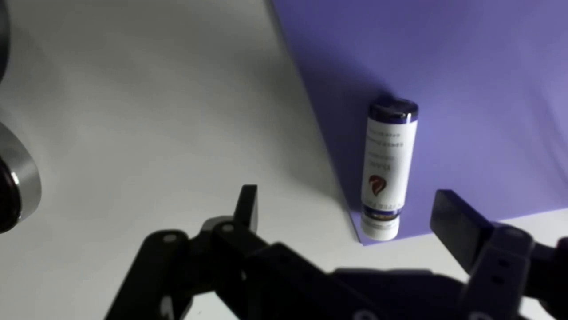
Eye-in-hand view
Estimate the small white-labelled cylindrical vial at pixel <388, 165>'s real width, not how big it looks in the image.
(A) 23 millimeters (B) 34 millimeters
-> A
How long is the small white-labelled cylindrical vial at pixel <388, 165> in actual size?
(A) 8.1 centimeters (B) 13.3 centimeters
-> A
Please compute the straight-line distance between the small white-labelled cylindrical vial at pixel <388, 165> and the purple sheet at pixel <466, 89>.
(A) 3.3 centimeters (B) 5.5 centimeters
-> B
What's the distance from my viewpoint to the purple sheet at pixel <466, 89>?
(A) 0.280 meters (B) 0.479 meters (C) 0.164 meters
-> C
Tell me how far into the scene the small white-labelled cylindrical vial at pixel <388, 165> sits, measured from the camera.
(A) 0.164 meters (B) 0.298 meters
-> A
